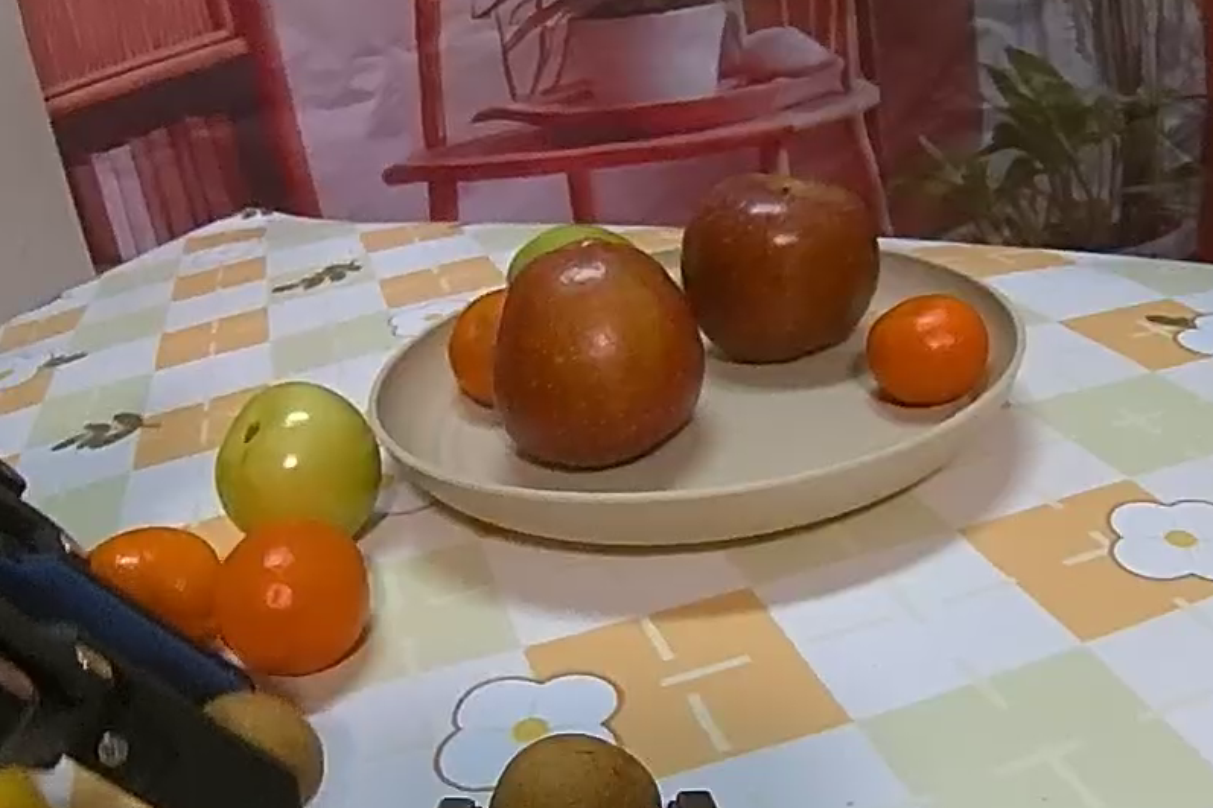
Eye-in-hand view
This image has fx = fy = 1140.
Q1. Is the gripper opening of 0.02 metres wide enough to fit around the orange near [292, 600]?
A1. no

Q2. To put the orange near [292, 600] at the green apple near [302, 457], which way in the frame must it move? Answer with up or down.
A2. up

